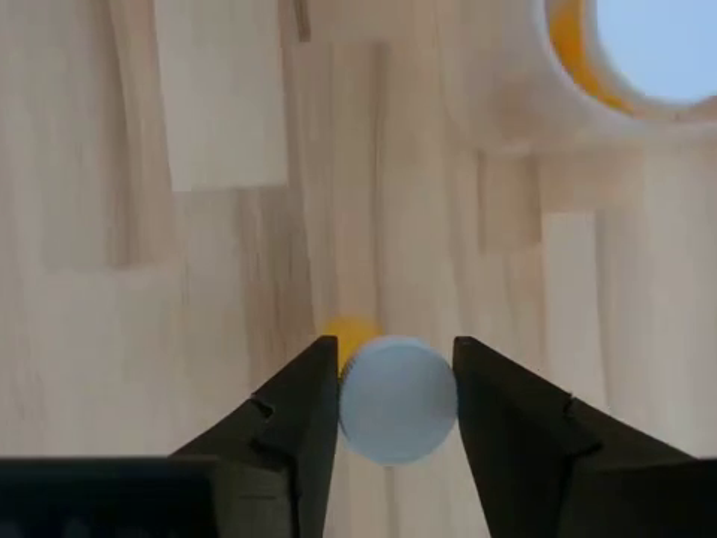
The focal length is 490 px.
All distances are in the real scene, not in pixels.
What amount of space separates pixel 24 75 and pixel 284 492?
181 mm

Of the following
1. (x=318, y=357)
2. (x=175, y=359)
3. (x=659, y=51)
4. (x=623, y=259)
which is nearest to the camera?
(x=318, y=357)

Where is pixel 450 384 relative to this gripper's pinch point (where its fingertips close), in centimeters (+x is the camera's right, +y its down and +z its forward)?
(1.0, 0.6, -0.1)

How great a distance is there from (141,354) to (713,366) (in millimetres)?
231

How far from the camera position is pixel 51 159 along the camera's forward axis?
17.0 centimetres

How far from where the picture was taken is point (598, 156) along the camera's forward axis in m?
0.197

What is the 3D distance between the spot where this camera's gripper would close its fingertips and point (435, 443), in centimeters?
2.1

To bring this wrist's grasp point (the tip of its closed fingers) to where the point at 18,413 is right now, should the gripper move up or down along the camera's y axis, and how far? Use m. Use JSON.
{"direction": "down", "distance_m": 0.032}

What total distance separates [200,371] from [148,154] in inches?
3.17

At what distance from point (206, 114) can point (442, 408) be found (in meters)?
0.133

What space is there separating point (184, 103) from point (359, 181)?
0.069 meters

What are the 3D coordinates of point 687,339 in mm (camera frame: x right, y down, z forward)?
(138, 30, 204)

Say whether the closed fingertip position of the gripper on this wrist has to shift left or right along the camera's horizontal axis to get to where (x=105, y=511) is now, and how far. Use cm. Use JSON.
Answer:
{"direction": "left", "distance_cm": 2.9}

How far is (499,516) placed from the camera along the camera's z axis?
81mm

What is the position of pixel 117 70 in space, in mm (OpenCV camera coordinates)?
(-86, -70, 173)

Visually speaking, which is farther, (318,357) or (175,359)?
(175,359)

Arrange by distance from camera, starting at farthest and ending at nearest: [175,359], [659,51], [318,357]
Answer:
1. [175,359]
2. [659,51]
3. [318,357]

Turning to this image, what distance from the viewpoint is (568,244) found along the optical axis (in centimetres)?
19.6

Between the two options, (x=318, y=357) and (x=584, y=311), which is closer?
(x=318, y=357)

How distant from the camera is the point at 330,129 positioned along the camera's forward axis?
183 mm

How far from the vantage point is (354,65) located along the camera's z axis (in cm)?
18.4

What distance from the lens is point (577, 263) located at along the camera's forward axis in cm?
19.7

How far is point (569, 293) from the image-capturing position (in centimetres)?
19.7

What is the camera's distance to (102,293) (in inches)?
6.85

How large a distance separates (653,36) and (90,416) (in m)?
0.210

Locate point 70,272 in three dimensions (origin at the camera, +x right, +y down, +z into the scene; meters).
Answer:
(-0.102, 0.001, 0.172)
